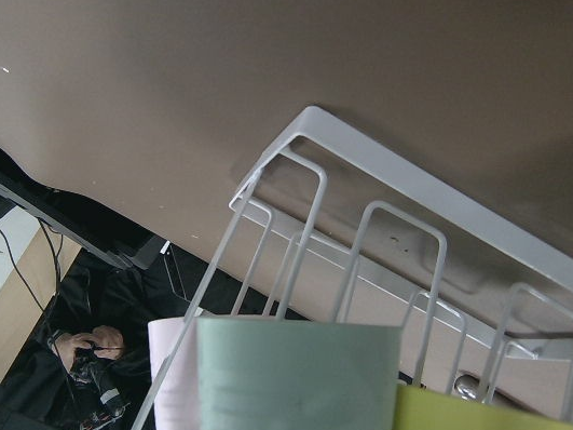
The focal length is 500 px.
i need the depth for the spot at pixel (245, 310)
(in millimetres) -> Roughly 600 millimetres.
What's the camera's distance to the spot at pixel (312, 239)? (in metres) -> Roughly 0.330 metres.
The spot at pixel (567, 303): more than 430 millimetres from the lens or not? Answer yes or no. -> No.
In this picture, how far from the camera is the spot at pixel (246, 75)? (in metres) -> Roughly 0.205 metres.
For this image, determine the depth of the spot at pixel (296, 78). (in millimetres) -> Roughly 193 millimetres.
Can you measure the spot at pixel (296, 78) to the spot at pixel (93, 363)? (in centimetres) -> Roughly 134.8 centimetres.
